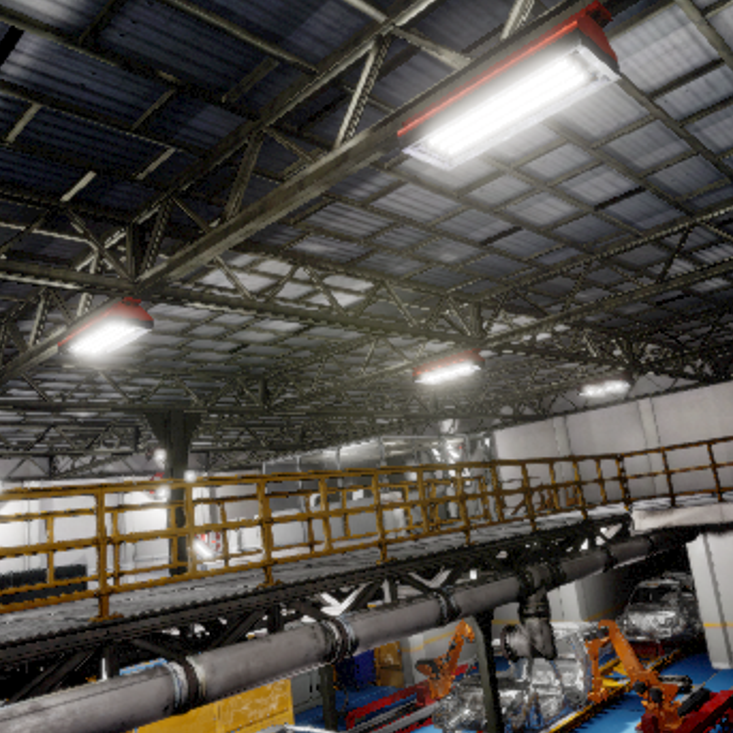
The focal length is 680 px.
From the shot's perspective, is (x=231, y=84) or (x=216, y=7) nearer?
(x=216, y=7)

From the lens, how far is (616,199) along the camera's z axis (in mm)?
10414

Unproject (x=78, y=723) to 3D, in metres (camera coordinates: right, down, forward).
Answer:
(-2.43, 3.02, 5.93)

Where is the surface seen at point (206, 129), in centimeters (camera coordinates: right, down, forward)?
(-173, -259, 756)

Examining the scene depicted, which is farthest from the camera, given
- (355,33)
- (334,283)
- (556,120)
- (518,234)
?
(334,283)

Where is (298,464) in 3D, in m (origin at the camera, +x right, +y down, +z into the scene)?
(-2.31, 3.38, 23.73)

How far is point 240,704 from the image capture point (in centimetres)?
1578

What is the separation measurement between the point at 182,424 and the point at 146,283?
913 cm

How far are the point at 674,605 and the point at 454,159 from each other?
17543 millimetres

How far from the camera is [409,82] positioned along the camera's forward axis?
7082mm

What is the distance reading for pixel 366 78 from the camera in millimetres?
6221

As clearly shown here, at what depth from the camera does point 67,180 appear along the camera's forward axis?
8309mm

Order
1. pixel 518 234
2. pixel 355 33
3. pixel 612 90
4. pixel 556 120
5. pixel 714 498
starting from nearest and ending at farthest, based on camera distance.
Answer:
pixel 355 33
pixel 612 90
pixel 556 120
pixel 518 234
pixel 714 498

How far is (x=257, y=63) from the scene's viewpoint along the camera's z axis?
657 cm

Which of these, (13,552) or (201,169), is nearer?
(13,552)

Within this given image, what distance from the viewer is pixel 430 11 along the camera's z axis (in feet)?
19.2

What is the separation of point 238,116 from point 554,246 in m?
6.81

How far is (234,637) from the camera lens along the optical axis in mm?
7730

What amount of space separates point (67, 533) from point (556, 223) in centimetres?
2630

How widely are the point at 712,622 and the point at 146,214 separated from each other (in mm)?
16556

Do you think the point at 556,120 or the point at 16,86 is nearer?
the point at 16,86

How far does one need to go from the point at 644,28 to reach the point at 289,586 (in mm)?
7258

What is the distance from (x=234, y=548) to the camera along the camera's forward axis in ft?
85.1
